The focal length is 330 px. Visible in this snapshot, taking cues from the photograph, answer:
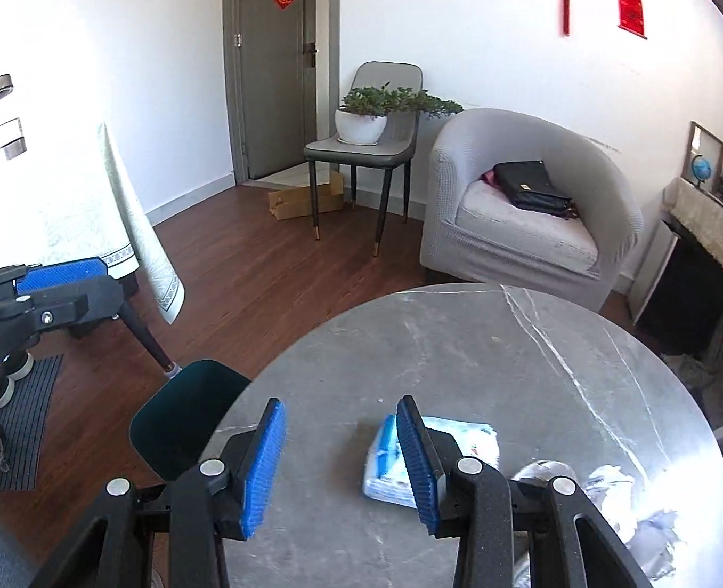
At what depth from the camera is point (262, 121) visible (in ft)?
6.88

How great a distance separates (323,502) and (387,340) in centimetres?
14.0

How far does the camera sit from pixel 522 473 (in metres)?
0.15

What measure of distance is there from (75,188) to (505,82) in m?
1.54

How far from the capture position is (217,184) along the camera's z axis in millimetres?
2034

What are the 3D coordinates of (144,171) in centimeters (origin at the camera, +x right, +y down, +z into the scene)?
(-124.1, -74.7, 150.0)

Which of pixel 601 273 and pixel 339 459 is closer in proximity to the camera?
pixel 339 459

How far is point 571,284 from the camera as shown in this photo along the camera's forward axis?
0.88 metres

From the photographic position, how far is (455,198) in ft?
3.08

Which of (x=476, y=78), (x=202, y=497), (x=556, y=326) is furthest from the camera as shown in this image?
(x=476, y=78)

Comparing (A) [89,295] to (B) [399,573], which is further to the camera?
(B) [399,573]

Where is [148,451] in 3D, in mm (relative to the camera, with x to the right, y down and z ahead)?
(-357, 259, 417)

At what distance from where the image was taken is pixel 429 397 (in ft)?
0.72

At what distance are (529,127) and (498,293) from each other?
1202 mm

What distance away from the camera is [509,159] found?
1.18 m

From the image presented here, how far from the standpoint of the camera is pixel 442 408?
8.33 inches

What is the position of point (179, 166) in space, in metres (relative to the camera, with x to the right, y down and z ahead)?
(-1.115, -0.825, 1.709)

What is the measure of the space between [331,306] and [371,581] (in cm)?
100.0

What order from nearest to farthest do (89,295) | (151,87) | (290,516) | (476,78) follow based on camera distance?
(89,295), (290,516), (476,78), (151,87)

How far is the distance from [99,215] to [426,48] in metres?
1.47

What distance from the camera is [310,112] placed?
8.053 ft

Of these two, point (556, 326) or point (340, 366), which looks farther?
point (556, 326)

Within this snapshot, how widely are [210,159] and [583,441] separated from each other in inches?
91.01
